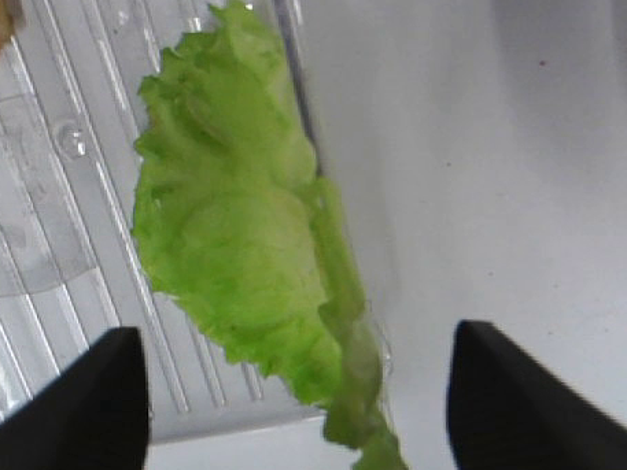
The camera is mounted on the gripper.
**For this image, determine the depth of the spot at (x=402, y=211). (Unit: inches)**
about 7.0 inches

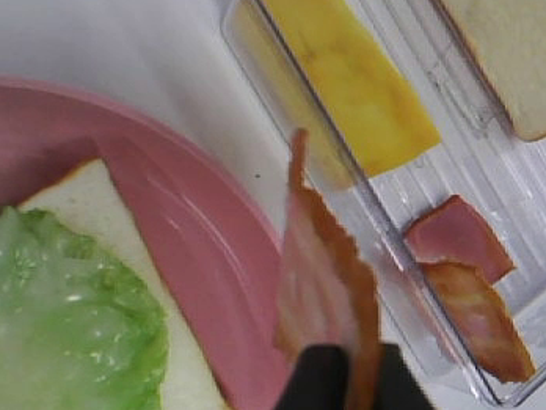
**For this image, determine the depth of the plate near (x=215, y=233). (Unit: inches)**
about 11.3 inches

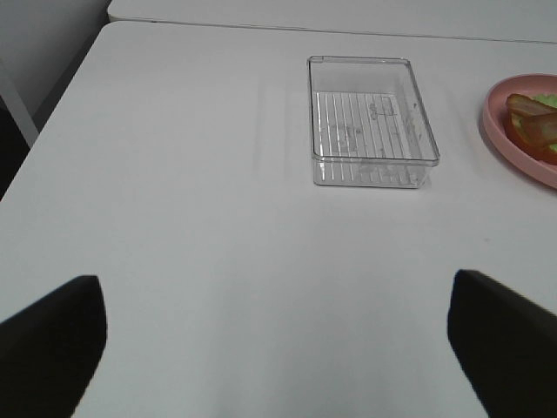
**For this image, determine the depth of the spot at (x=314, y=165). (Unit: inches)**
about 18.4 inches

